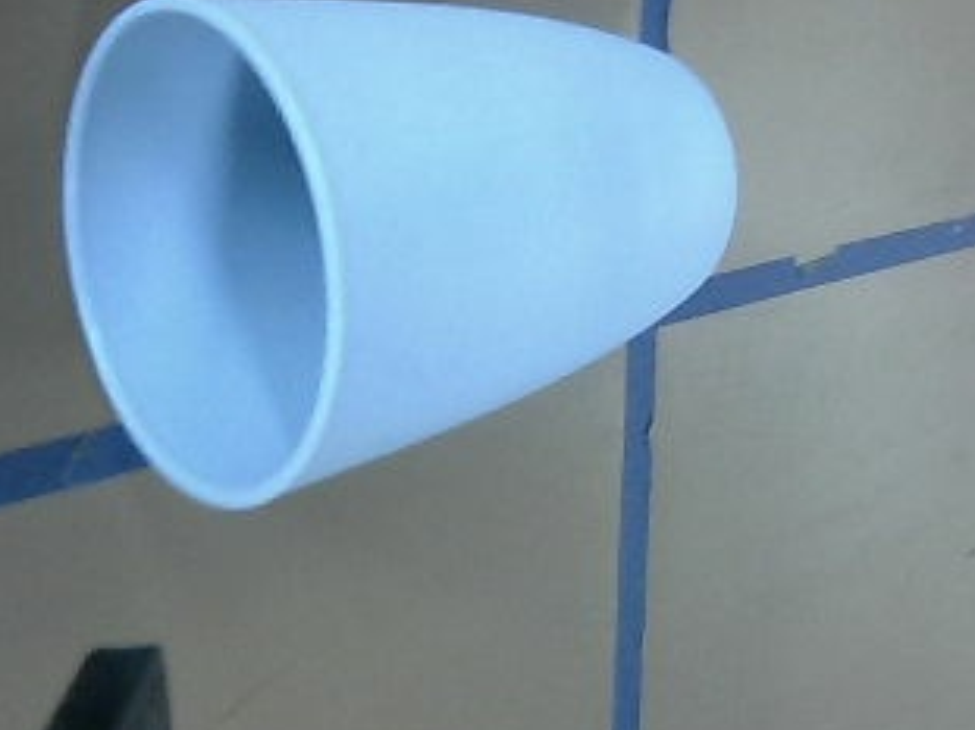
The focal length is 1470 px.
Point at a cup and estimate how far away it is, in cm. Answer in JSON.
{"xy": [358, 220], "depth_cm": 20.7}
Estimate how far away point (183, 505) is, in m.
0.287
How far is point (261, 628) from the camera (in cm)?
30.5
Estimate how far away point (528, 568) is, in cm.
34.9
